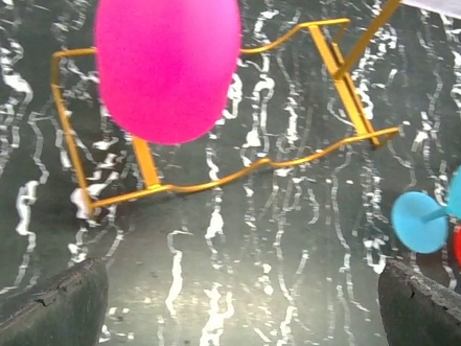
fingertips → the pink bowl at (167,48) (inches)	4.9
